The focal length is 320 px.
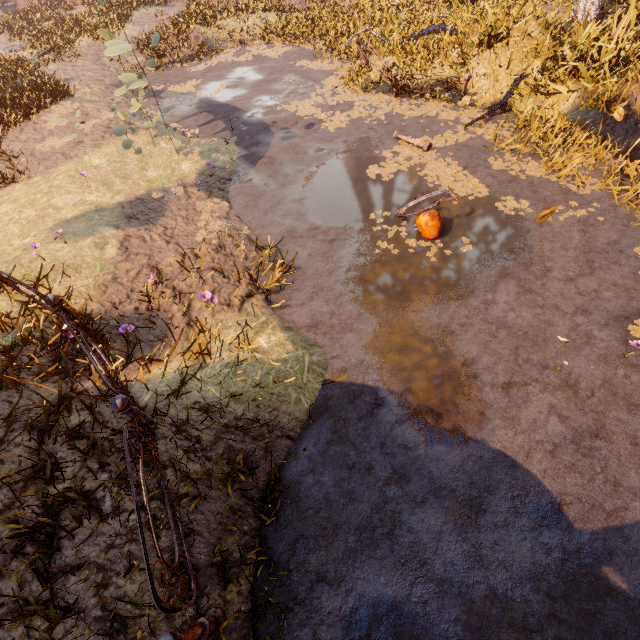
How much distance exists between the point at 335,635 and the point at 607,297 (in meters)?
6.08

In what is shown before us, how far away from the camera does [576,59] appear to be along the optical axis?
28.0 feet

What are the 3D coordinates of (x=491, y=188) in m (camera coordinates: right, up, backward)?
(3.82, 2.93, -7.14)

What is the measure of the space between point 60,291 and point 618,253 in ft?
32.3

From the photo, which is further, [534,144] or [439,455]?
[534,144]

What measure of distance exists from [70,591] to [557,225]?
8.80m

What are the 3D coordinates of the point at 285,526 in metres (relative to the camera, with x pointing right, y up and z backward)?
(-0.40, -2.37, -3.68)

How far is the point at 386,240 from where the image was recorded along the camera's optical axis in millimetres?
6371

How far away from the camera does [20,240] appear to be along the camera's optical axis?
6254mm

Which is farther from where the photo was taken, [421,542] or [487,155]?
[487,155]

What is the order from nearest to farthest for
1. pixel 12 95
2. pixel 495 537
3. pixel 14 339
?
pixel 495 537, pixel 14 339, pixel 12 95

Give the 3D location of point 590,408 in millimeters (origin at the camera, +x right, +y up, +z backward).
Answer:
(3566, -1167, -4219)

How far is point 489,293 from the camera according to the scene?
17.8ft

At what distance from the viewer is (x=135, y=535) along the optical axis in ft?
10.3

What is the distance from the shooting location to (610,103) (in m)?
7.80

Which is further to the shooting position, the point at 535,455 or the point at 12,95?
the point at 12,95

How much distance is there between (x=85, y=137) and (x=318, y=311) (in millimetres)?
8903

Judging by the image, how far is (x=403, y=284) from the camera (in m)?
5.68

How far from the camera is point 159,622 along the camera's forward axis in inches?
105

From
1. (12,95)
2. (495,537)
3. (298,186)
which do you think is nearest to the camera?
(495,537)

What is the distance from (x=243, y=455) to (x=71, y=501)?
67.4 inches

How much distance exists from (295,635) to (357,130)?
10.5 metres

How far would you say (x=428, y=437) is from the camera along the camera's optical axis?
414 cm
